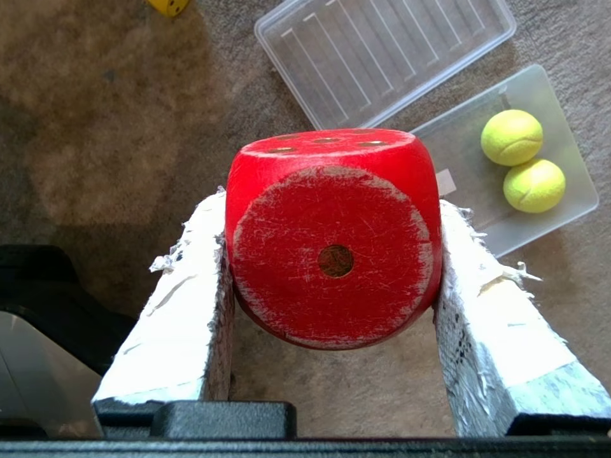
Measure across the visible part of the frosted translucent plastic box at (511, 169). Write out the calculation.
Real size ≈ 18.7 cm
Edges: (475, 96), (544, 234)
Size in pixels = √((544 - 475)² + (234 - 96)²) = 154 px
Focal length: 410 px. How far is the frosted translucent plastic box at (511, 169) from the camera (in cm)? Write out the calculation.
Distance = focal length · real size / size in pixels = 410 · 18.7 / 154 = 49.8 cm
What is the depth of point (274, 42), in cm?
50.3
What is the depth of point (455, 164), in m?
0.526
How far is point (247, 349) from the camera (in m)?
0.577
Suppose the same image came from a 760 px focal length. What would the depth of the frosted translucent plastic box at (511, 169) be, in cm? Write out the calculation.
Distance = focal length · real size / size in pixels = 760 · 18.7 / 154 = 92.3 cm
